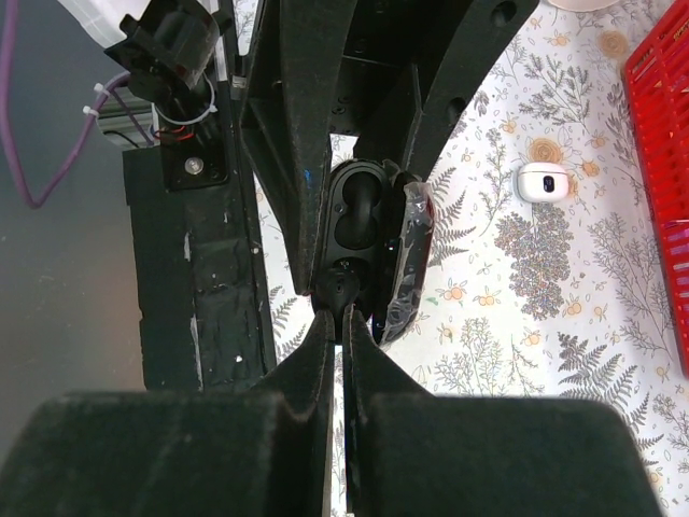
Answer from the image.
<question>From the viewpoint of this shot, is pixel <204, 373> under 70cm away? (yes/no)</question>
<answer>Yes</answer>
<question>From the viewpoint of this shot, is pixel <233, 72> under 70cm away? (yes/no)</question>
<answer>Yes</answer>
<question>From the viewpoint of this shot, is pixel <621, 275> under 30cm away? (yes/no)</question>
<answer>No</answer>
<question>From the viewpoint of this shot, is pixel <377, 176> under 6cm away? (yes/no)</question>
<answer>No</answer>
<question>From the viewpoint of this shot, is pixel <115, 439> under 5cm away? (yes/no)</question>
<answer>Yes</answer>
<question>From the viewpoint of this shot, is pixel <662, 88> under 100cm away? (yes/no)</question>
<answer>Yes</answer>
